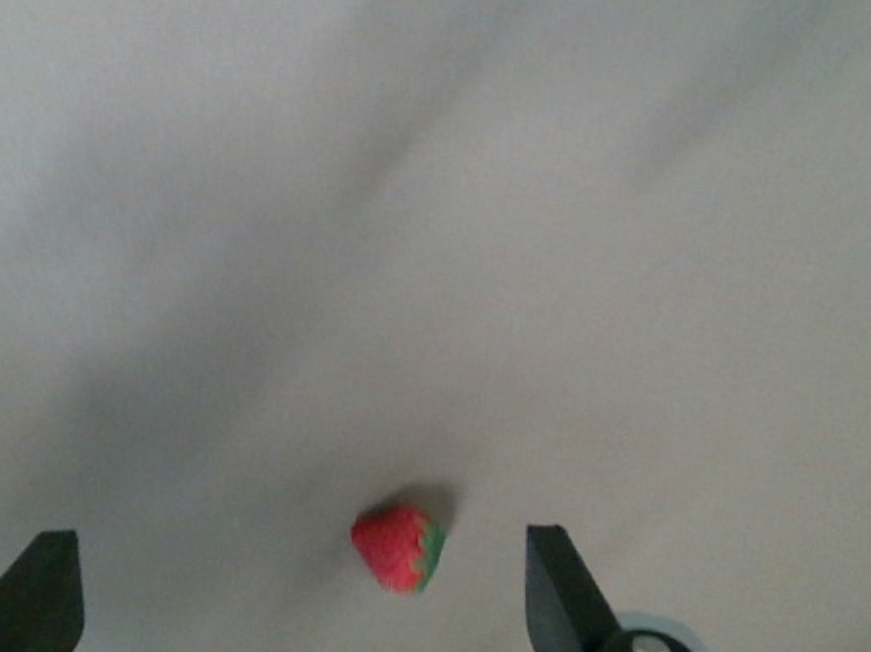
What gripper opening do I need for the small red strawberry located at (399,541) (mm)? I'd say 34mm.
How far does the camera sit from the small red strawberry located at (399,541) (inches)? Estimated at 11.5in.
